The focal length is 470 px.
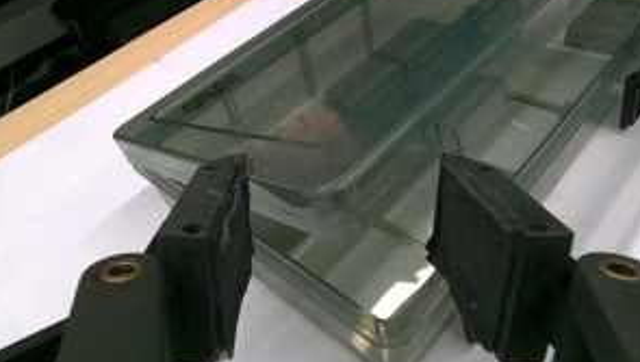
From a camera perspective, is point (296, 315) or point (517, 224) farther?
point (296, 315)

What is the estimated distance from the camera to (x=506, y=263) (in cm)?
7.7

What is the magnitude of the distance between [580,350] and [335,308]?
2.54 inches

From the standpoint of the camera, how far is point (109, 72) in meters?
0.376

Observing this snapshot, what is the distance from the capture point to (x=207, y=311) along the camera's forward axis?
79mm

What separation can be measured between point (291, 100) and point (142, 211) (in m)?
0.089

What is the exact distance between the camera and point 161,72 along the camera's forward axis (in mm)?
313

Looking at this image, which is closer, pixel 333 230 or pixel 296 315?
pixel 333 230

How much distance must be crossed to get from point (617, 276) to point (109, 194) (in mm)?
222

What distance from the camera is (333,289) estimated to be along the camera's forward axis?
12.1cm

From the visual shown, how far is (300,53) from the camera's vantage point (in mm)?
231

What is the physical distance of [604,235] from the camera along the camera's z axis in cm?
16.5

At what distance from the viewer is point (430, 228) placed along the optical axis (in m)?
0.180

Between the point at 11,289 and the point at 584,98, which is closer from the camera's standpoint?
the point at 584,98

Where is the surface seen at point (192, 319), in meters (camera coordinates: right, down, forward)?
(-0.022, 0.024, 0.080)

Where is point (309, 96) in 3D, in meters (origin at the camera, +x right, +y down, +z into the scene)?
(-0.006, -0.043, 0.241)

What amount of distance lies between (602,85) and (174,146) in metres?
0.156

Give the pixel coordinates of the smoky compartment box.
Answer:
(417,107)
